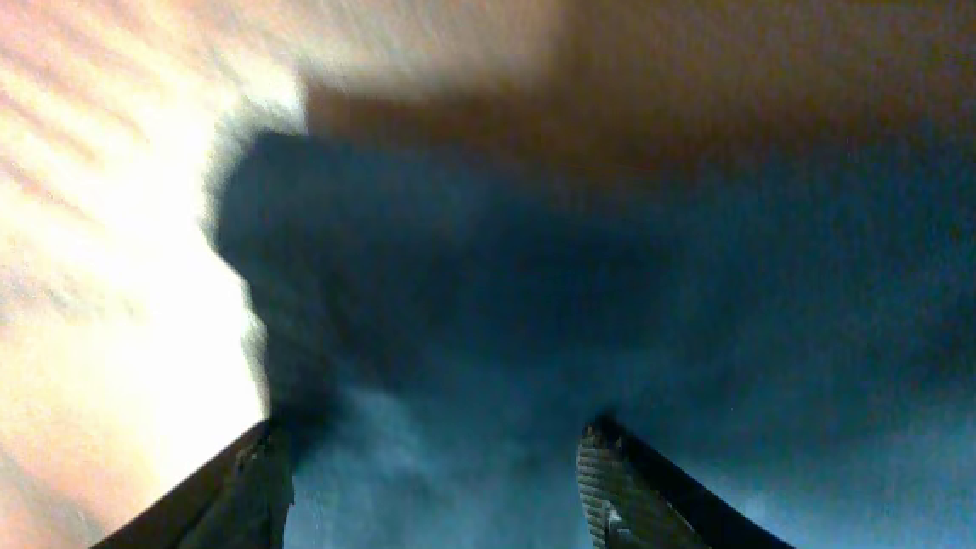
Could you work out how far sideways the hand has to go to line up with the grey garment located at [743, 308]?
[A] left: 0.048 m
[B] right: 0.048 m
[B]
